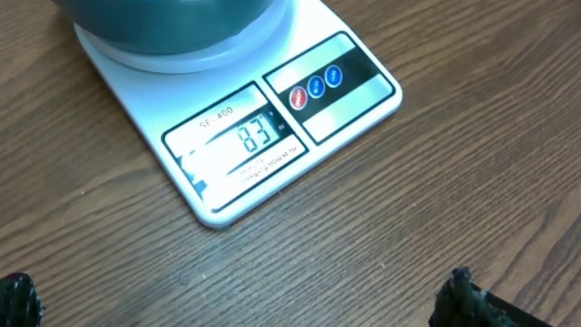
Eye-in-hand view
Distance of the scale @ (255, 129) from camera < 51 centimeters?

Yes.

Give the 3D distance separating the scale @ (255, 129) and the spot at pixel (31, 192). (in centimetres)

13.7 centimeters.

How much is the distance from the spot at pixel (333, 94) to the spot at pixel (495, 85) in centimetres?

12.1 centimeters.

